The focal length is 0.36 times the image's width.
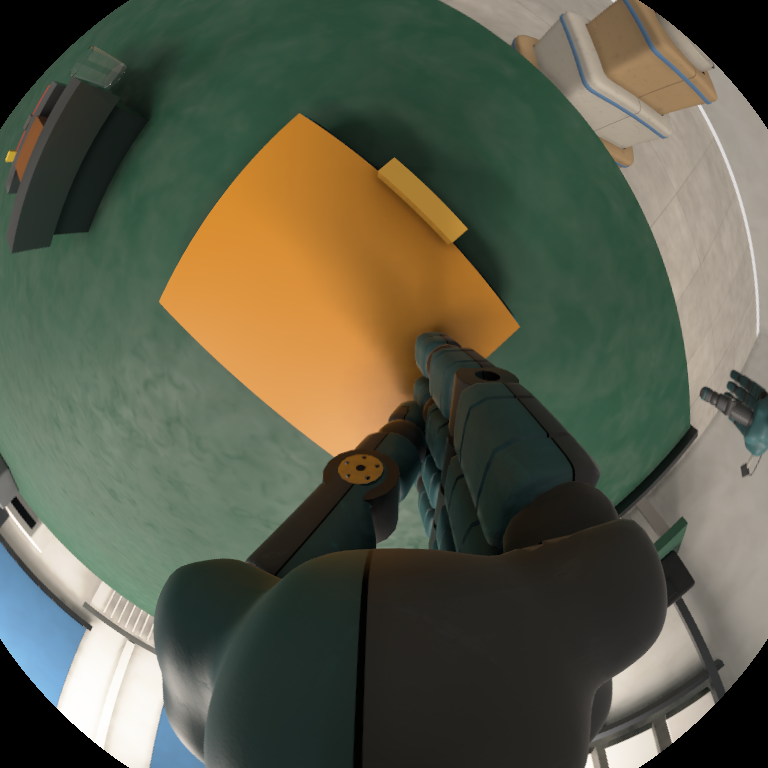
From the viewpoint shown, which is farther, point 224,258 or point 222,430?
point 222,430

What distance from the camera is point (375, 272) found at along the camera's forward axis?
0.16 metres

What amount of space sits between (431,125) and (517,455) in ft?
0.81

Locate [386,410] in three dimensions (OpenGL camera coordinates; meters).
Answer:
(0.002, -0.019, -0.199)

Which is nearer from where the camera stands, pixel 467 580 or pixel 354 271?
pixel 467 580

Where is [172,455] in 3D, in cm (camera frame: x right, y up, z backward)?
(-27.8, -9.4, -28.3)

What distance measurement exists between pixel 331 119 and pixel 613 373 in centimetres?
38.1

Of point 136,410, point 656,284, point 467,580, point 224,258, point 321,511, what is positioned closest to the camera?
point 467,580

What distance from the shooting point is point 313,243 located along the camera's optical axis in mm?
151

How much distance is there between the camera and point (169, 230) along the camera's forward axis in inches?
7.03

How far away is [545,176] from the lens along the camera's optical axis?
167 mm

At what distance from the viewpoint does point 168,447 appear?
0.28 m

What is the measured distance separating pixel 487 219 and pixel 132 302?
0.36 metres

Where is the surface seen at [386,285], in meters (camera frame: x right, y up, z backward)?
(0.002, 0.060, -0.163)

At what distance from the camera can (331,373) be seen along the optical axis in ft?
0.61

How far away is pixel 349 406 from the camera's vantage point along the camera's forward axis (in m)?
0.20

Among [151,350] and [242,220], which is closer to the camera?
[242,220]

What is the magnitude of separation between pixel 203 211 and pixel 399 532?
0.42m

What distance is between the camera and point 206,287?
15.8 centimetres

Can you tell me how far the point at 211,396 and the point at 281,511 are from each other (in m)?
0.17

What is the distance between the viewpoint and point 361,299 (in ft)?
0.55

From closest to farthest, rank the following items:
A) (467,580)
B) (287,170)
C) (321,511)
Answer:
(467,580) < (321,511) < (287,170)

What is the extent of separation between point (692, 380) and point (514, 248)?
2.32m
